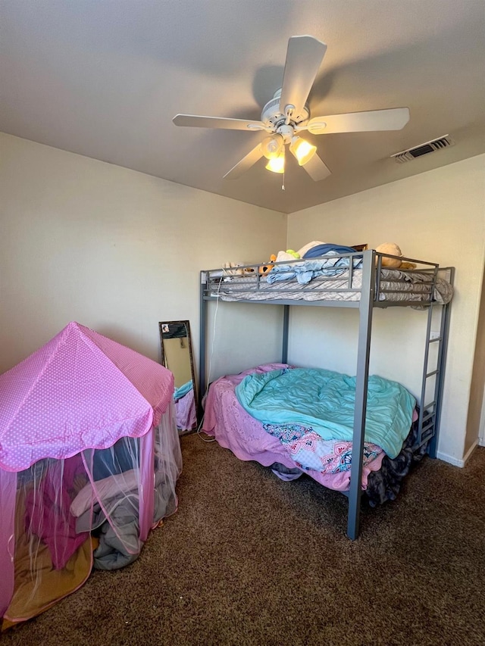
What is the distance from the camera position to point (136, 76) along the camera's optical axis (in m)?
1.41

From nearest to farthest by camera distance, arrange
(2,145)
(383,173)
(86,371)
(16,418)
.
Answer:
(16,418), (86,371), (2,145), (383,173)

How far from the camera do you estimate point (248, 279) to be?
97.0 inches

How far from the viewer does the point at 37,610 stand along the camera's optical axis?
1.20 meters

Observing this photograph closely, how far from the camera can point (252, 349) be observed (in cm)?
348

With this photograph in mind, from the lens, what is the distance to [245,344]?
3.42 m

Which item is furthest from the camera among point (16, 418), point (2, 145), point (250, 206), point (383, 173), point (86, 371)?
point (250, 206)

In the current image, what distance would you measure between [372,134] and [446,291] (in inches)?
52.5

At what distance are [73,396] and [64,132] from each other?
1856 millimetres

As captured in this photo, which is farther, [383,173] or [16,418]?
[383,173]

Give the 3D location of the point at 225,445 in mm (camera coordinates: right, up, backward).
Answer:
(-166, -1194, -2578)

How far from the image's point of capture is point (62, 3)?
3.45ft

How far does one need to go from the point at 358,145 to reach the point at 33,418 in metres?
2.64

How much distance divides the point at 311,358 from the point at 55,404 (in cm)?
278

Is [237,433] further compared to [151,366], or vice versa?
[237,433]

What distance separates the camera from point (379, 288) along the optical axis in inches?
59.9

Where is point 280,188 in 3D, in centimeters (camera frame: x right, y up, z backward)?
(41, 142, -280)

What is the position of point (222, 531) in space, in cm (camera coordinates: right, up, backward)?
(-13, -130, -165)

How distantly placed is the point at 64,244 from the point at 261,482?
2.51 meters

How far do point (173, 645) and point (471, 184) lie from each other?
11.2ft

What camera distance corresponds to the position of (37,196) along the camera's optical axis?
2.04 m

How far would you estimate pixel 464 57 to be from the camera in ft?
4.15

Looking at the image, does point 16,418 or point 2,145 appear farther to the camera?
point 2,145
